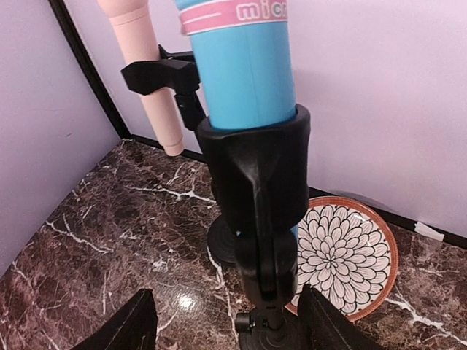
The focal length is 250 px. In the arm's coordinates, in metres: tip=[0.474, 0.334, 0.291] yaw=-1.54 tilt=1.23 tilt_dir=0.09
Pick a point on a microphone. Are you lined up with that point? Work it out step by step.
Microphone: pixel (128, 14)
Going straight down, the gripper lands at: (265, 349)
Gap right in the image ≈ -0.062 m
Gap up in the image ≈ 0.177 m
Image right, in the arm's axes = (cos(yaw), sin(yaw)) = (cos(-1.54), sin(-1.54)) = (0.031, -1.000)
Image up, in the arm's axes = (-sin(yaw), cos(yaw)) = (1.000, 0.031)
Move = gap right × image right + gap up × image up = -0.062 × (0.031, -1.000) + 0.177 × (1.000, 0.031) = (0.175, 0.067) m
Target = tip + move = (0.474, 0.334) + (0.175, 0.067) = (0.649, 0.401) m
Distance to move = √(0.175² + 0.067²) = 0.187 m
Lined up (within 0.02 m)? 0.187 ≥ 0.02, so no
